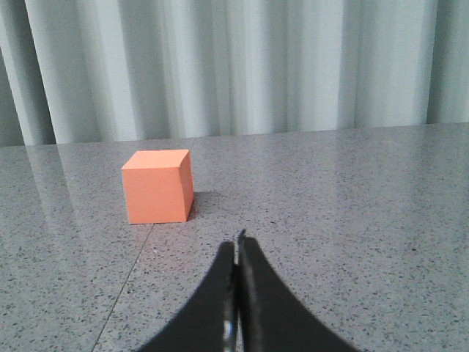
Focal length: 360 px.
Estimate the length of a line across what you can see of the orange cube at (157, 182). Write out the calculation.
True size ≈ 8.1 cm
Edges: (156, 150), (159, 222)
Size in pixels = √((159 - 156)² + (222 - 150)²) = 72 px
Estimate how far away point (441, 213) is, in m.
0.36
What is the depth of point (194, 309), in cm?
7.6
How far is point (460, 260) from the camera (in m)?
0.29
